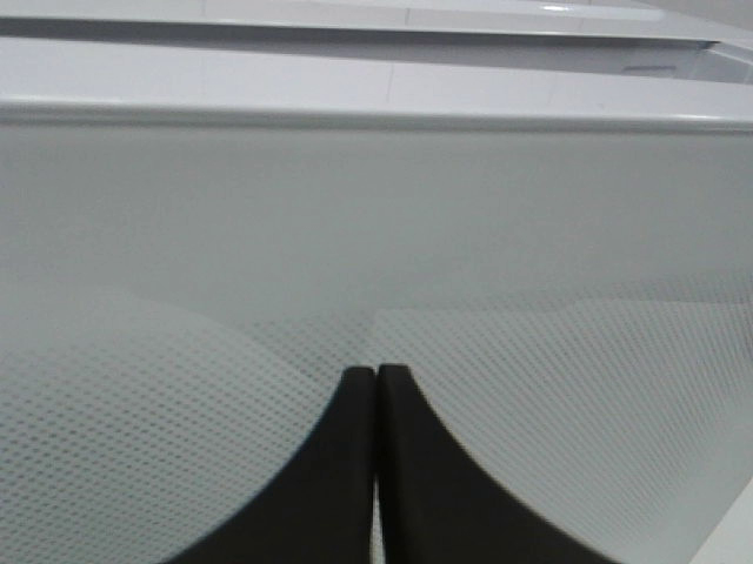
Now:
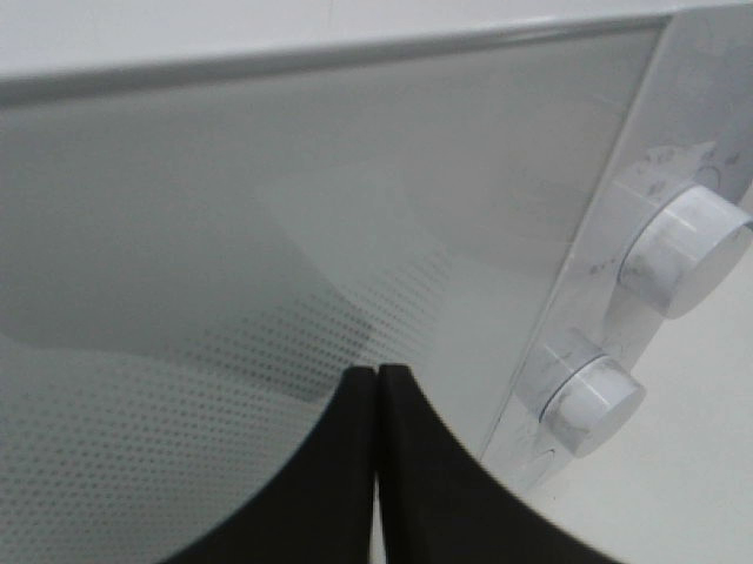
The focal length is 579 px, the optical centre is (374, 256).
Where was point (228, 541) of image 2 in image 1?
on the gripper
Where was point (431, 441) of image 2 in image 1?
on the gripper
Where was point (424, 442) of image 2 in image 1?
on the gripper
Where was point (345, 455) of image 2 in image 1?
on the gripper
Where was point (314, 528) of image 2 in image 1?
on the gripper
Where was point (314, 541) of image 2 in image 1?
on the gripper
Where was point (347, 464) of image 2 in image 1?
on the gripper
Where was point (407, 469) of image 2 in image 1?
on the gripper
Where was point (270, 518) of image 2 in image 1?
on the gripper
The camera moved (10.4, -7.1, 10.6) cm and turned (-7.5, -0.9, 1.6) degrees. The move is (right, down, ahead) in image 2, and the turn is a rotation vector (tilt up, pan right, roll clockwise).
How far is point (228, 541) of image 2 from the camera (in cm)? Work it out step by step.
In image 1: it moves with the camera, so can't triangulate
Estimated depth ≈ 6.3 cm
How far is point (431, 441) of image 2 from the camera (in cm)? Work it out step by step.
In image 1: it moves with the camera, so can't triangulate
Estimated depth ≈ 8.7 cm
